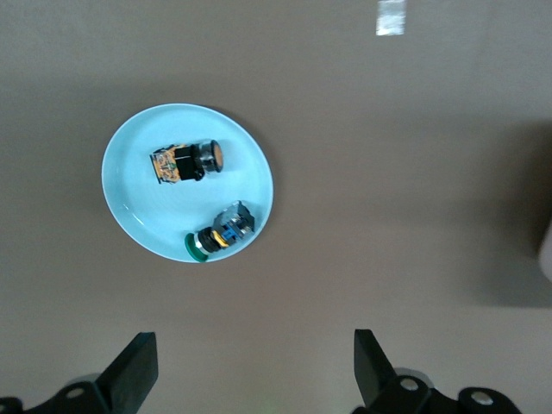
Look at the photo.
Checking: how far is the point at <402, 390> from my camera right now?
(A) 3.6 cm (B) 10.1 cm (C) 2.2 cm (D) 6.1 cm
(B)
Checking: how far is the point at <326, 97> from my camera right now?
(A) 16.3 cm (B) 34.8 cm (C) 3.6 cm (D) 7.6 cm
(B)
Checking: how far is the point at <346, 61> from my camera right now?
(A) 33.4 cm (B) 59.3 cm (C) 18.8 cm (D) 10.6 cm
(A)
